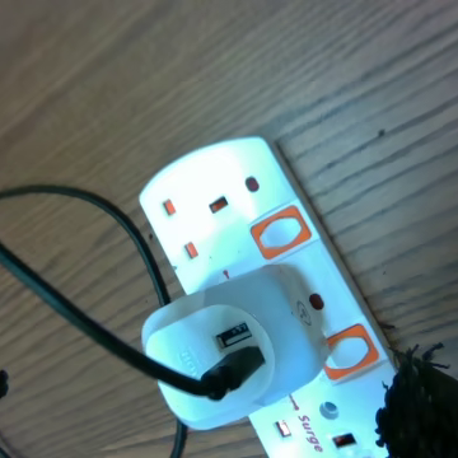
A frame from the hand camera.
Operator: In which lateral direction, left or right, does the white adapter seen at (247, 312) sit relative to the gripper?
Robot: Right.
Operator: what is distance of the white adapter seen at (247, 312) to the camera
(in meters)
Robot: That's 0.143 m.
